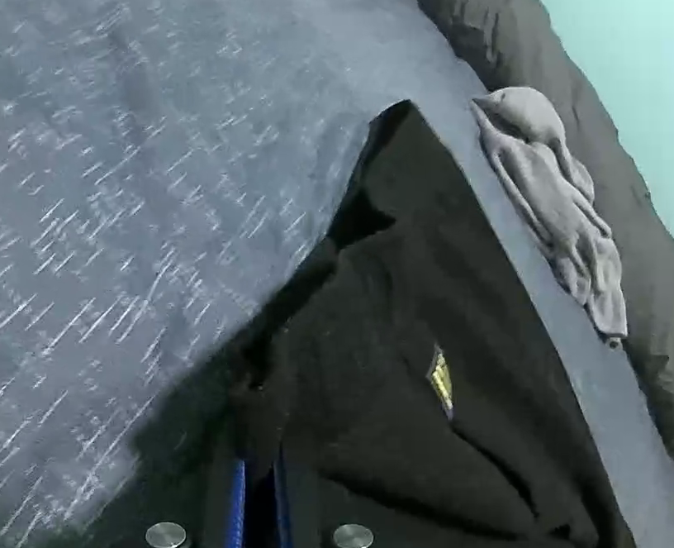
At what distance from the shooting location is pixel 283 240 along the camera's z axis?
0.220m

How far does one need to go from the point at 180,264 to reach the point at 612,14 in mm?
1152

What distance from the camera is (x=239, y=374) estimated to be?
164 millimetres

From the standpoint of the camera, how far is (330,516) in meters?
0.088

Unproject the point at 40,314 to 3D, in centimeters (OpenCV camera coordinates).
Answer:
(-7.8, 1.0, 11.9)

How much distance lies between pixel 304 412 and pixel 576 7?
1.113 m

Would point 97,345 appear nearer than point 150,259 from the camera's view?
Yes

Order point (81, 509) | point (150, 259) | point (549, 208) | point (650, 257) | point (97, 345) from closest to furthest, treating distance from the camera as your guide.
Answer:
1. point (81, 509)
2. point (97, 345)
3. point (150, 259)
4. point (549, 208)
5. point (650, 257)

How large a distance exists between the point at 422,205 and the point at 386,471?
18.4cm

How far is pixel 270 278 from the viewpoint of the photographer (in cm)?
20.3

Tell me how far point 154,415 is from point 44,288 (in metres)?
0.048

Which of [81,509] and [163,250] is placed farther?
[163,250]

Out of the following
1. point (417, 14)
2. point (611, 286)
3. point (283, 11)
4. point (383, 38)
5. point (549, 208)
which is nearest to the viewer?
point (283, 11)

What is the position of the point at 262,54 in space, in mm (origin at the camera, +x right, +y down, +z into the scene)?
(-41, -132, 284)

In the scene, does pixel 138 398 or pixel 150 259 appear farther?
pixel 150 259

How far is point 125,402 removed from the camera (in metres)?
0.130

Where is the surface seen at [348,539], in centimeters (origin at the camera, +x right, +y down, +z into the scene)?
(0.3, 4.5, 7.9)

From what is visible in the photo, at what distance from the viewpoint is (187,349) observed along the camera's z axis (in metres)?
0.155

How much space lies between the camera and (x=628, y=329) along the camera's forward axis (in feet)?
3.289

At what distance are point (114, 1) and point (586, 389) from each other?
27.20 inches

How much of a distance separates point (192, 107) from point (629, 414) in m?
0.995

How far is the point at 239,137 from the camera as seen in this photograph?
22.6cm

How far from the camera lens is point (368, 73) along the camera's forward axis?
0.427m
